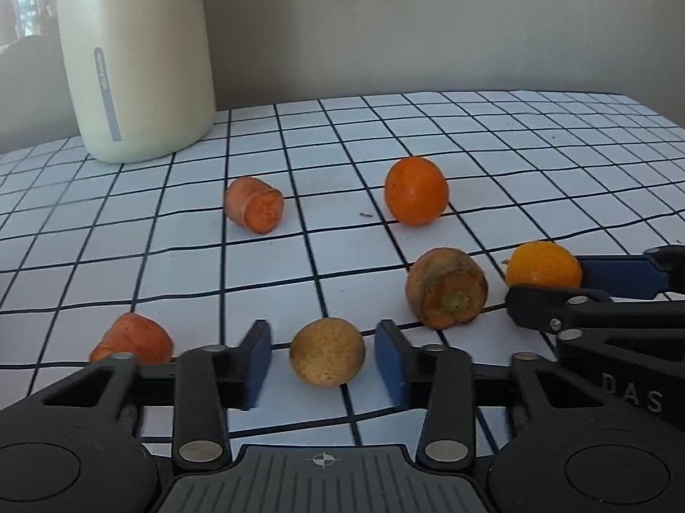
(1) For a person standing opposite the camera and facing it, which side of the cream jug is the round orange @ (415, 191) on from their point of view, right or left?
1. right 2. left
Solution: 2
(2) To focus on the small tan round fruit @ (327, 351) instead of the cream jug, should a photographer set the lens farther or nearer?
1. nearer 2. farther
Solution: 1
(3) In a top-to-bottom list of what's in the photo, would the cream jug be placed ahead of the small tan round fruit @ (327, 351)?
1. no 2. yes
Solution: 2
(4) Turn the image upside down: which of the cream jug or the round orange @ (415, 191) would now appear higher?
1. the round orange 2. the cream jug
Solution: 1
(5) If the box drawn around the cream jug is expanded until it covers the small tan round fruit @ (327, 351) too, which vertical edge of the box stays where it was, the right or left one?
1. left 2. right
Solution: 1
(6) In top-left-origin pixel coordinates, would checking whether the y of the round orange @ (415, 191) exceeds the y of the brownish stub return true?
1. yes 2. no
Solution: 2
